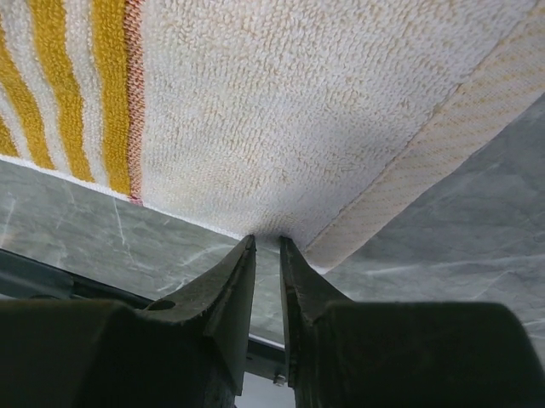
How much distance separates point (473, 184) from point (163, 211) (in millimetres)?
120

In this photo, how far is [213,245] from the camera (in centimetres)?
16.6

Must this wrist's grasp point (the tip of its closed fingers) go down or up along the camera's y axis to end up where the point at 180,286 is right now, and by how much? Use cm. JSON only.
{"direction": "down", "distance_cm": 3.6}

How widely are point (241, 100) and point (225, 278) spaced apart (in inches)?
2.00

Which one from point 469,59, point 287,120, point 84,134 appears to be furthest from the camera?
point 84,134

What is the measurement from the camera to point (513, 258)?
12.6cm

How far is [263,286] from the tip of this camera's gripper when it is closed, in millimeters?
51

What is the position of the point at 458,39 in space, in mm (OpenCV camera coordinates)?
(39, -35, 72)

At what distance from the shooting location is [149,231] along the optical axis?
0.559 ft

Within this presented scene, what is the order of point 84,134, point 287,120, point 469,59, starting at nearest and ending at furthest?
point 469,59
point 287,120
point 84,134

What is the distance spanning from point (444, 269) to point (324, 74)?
0.101m

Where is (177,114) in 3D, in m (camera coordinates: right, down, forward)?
(-0.031, -0.027, 0.103)

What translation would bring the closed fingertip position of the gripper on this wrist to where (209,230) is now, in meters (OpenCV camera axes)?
(-0.027, -0.005, 0.008)

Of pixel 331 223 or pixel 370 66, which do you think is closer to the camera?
pixel 370 66

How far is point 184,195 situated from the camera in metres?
0.136

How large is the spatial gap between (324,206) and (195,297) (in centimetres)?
6.0

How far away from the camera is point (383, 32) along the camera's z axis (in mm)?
74

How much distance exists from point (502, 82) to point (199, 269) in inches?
6.50

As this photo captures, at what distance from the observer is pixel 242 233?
5.84 inches

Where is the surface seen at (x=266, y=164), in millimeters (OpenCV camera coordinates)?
(-4, -13, 113)

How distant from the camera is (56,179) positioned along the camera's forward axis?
152 millimetres

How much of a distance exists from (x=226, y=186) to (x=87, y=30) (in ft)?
0.207

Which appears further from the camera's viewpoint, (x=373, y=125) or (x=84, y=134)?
(x=84, y=134)

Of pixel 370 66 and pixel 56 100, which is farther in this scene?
pixel 56 100

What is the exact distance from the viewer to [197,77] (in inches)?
3.62

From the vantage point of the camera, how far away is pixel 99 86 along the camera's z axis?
0.329ft

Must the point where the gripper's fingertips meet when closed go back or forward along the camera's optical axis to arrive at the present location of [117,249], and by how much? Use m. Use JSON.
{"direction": "forward", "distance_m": 0.046}
